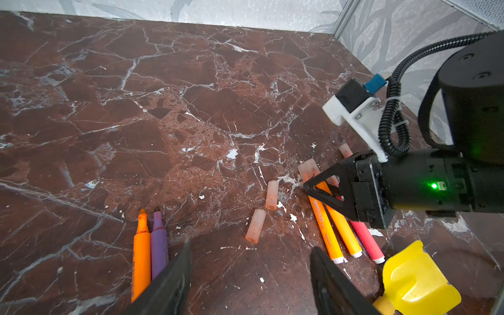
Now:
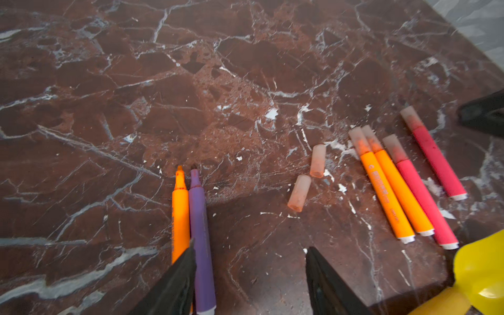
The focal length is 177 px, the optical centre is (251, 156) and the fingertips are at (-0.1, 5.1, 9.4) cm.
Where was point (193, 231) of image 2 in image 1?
[154, 273]
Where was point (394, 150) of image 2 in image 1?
[332, 181]
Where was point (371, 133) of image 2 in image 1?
[315, 167]
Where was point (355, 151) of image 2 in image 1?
[302, 184]
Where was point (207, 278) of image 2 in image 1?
out of view
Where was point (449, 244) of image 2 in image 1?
[378, 258]
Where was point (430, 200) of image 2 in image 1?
[360, 222]
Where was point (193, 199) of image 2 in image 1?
[154, 241]
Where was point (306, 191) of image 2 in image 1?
[262, 223]
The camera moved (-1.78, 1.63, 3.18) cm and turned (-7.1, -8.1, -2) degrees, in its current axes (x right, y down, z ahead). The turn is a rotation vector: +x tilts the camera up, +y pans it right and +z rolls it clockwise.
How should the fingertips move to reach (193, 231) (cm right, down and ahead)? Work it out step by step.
Same point in image 1: (154, 273)
Lens distortion: small
Corrected for the turn = (154, 273) rotated by (7.1, 8.1, 2) degrees = (186, 235)
Parallax in x = 186 − 193 = -7 px, too small to triangulate
Estimated depth ≈ 15.9 cm
Right of the camera ≈ -5.2 cm
Down from the camera ≈ 6.3 cm
Offset = (right, down, depth) − fingertips = (-5.2, 6.3, 15.9) − (-0.1, 5.1, 9.4) = (-5.1, 1.2, 6.5) cm
Between the fingers? no
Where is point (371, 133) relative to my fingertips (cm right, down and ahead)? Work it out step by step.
Same point in image 1: (315, 167)
Lens distortion: small
Corrected for the turn = (315, 167) rotated by (7.1, 8.1, 2) degrees = (345, 148)
Parallax in x = 345 − 371 = -26 px
Pixels from centre = 345 − 251 = 94 px
Depth = (focal length × move right − pixels from centre × move ahead) ÷ parallax = (177 × (-1.78) − 94 × 3.18) ÷ (-26) = (-315.06 − 298.92) ÷ (-26) = -613.98 ÷ (-26) = 23.6 cm
Right of the camera ≈ 16.0 cm
Down from the camera ≈ -2.9 cm
Offset = (right, down, depth) − fingertips = (16.0, -2.9, 23.6) − (-0.1, 5.1, 9.4) = (16.1, -8.0, 14.2) cm
Between the fingers? no
